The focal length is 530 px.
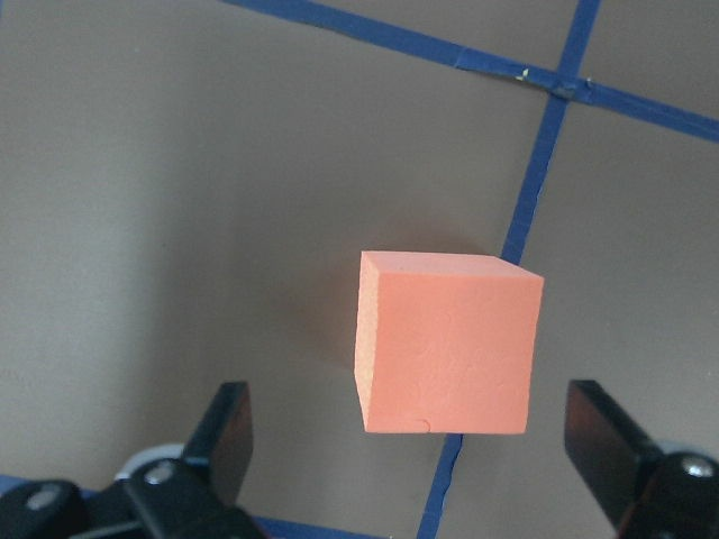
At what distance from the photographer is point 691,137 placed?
24.6 centimetres

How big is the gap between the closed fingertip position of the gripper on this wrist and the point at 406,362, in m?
0.030

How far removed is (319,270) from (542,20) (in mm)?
149

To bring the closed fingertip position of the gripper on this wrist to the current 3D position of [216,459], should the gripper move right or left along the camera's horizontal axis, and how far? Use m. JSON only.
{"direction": "left", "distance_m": 0.044}

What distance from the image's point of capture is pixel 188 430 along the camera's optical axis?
0.812ft

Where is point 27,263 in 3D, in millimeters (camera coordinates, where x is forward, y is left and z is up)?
(229, 149, 2)

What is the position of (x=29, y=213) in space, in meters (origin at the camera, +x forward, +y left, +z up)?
(0.226, 0.146, 0.023)

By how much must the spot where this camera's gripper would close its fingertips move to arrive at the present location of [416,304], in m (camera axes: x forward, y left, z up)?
(0.027, -0.005, 0.025)

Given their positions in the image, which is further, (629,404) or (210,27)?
(629,404)

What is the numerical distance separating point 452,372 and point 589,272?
104 mm

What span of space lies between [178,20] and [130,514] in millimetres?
198

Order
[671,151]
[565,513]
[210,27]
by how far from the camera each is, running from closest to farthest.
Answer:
[210,27] < [671,151] < [565,513]

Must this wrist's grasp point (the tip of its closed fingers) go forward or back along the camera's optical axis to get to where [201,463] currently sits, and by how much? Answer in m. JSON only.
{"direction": "back", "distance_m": 0.051}

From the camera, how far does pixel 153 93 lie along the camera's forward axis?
0.223 meters

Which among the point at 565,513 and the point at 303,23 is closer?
the point at 303,23

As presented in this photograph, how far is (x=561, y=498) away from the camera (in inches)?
10.69

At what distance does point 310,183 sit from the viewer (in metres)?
0.234

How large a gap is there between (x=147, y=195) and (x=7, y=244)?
64 millimetres

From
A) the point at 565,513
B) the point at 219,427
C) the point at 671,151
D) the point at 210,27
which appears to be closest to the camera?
the point at 219,427

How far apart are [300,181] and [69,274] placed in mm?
110

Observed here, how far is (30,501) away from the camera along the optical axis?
9.0 cm

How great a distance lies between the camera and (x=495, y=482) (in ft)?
0.875

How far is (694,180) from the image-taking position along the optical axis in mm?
250

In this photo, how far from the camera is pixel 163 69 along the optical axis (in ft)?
0.727

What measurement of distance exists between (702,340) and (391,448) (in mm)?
166

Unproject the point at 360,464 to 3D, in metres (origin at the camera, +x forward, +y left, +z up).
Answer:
(0.258, 0.004, -0.097)

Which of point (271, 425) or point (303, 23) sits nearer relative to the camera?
point (303, 23)
